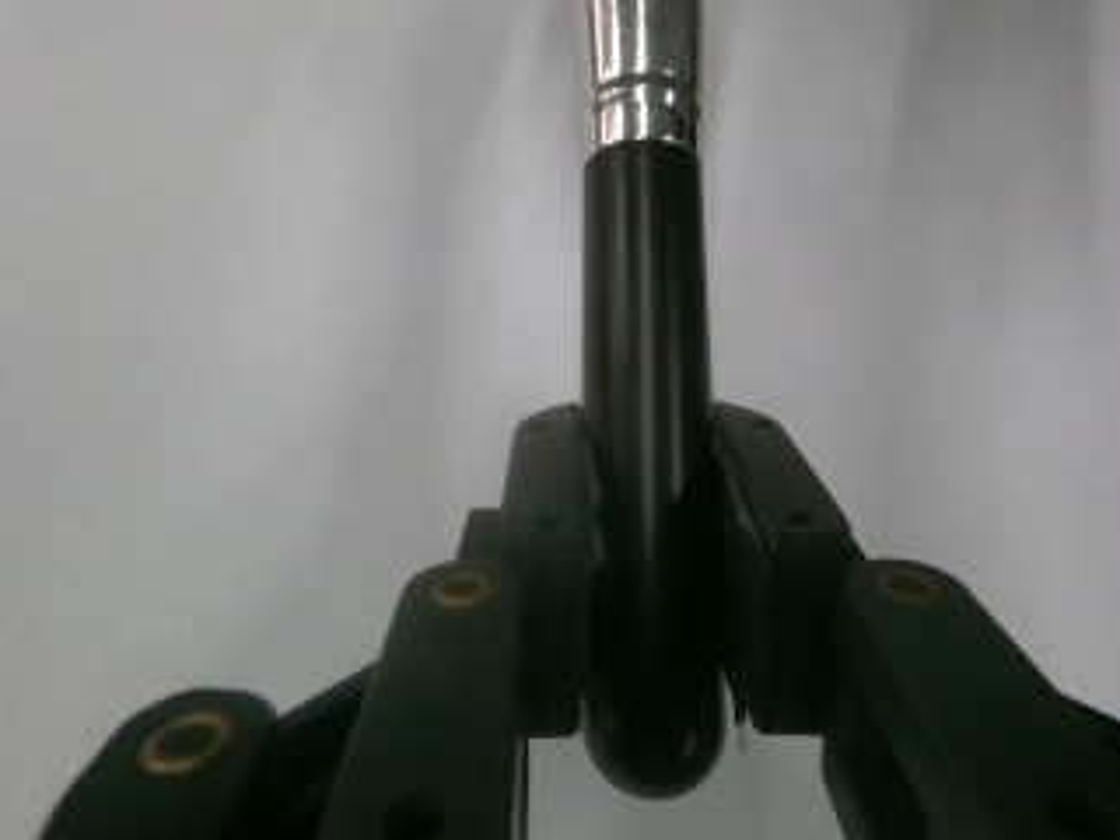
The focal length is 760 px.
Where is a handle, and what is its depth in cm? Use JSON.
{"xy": [645, 400], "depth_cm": 8.7}
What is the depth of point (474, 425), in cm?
15.0
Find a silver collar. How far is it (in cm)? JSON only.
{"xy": [642, 78], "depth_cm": 9.4}
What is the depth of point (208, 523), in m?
0.137
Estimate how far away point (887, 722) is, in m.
0.059
